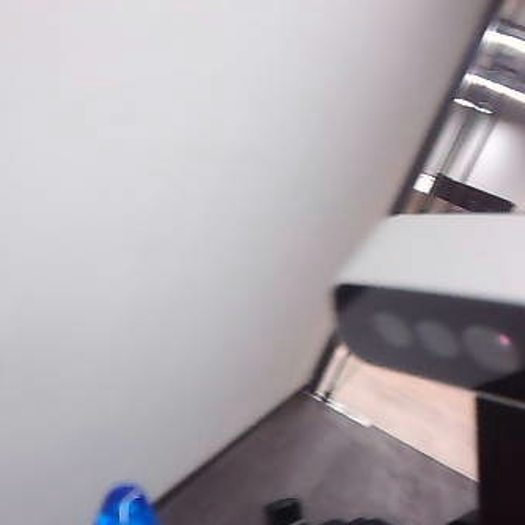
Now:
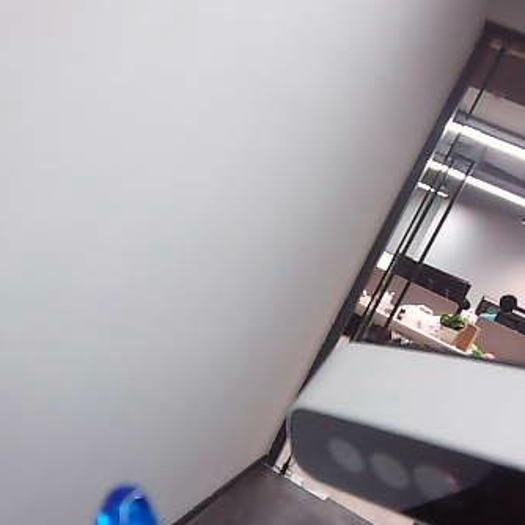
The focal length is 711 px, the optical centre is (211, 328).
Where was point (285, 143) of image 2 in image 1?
[318, 58]
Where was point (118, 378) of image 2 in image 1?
[157, 307]
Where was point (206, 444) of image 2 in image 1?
[247, 373]
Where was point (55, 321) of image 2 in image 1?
[92, 251]
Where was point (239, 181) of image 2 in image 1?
[272, 100]
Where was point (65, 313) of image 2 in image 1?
[101, 243]
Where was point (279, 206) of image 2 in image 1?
[313, 127]
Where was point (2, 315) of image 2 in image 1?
[39, 245]
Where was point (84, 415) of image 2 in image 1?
[125, 346]
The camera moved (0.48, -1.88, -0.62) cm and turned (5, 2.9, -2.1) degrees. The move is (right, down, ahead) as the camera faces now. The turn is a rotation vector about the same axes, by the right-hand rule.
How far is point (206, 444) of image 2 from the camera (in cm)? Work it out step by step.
Match in image 1: (247, 373)
Lens distortion: small
Without the rotation = (247, 373) rotated by (-5, -2.9, 2.1) degrees = (208, 436)
Disparity in y = 436 − 444 = -8 px, too small to triangulate
Depth ≈ 188.4 cm
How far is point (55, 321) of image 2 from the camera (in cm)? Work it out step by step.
Match in image 1: (92, 251)
Lens distortion: small
Without the rotation = (92, 251) rotated by (-5, -2.9, 2.1) degrees = (57, 308)
Disparity in y = 308 − 321 = -13 px
Pixels from centre = 308 − 328 = -20 px
Depth = (focal length × move down − pixels from centre × move ahead) / disparity = (711 × (-1.88) − (-20) × (-0.62)) / (-13) = (-1336.68 − 12.4) / (-13) = -1349.08 / (-13) = 103.8 cm
